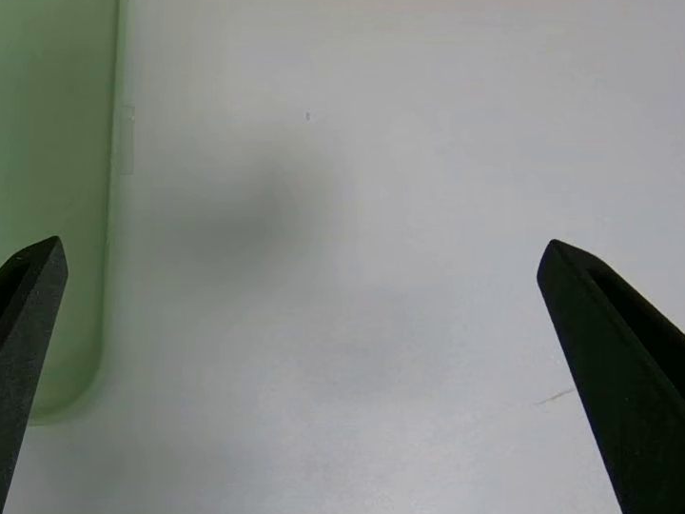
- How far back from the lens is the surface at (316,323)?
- 10.7 inches
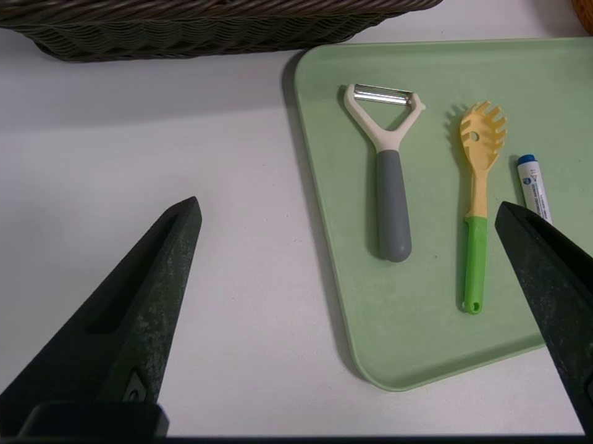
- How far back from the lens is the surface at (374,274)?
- 11.7 inches
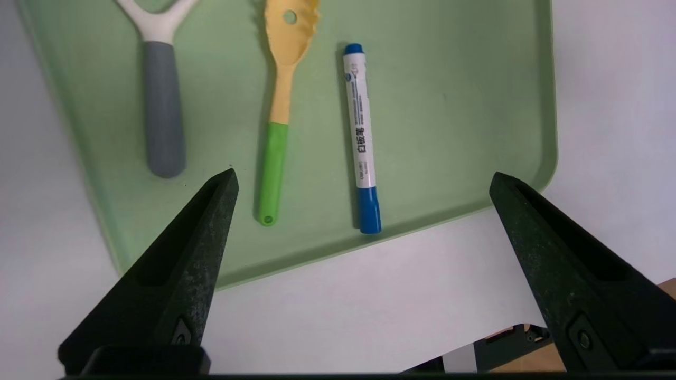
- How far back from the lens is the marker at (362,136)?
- 10.1 inches
